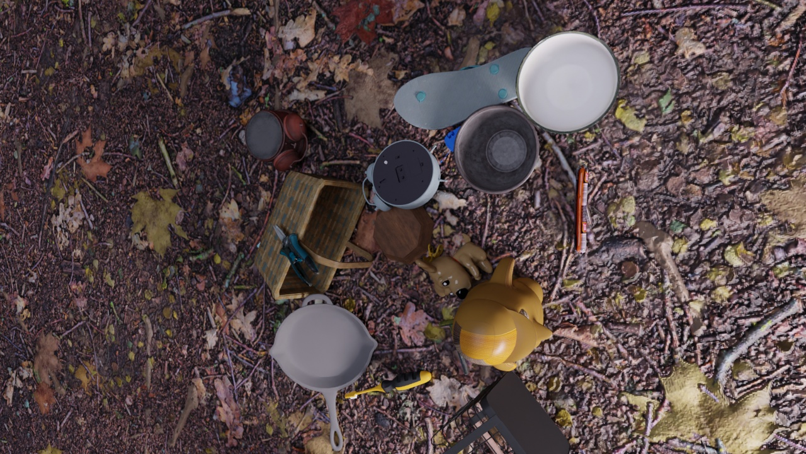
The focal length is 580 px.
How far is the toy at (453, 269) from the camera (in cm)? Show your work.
Edges: (433, 288), (485, 252)
Physical size across the line of sight ≈ 11.3 cm
Size in the image = √((485 - 433)² + (288 - 252)²) = 63 px
Distance from the camera = focal length · physical size / size in the image = 580 · 11.3 / 63 = 104.0 cm
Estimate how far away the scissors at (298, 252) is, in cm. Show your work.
Edges: (273, 226), (311, 284)
Physical size across the line of sight ≈ 12.3 cm
Size in the image = √((311 - 273)² + (284 - 226)²) = 69 px
Distance from the camera = focal length · physical size / size in the image = 580 · 12.3 / 69 = 103.4 cm
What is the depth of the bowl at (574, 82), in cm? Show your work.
Edges: (516, 80), (620, 80)
Physical size across the line of sight ≈ 16.3 cm
Size in the image = 620 - 516 = 104 px
Distance from the camera = focal length · physical size / size in the image = 580 · 16.3 / 104 = 90.9 cm
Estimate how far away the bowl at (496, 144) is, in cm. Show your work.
Edges: (496, 105), (496, 194)
Physical size across the line of sight ≈ 15.0 cm
Size in the image = 194 - 105 = 89 px
Distance from the camera = focal length · physical size / size in the image = 580 · 15.0 / 89 = 97.8 cm
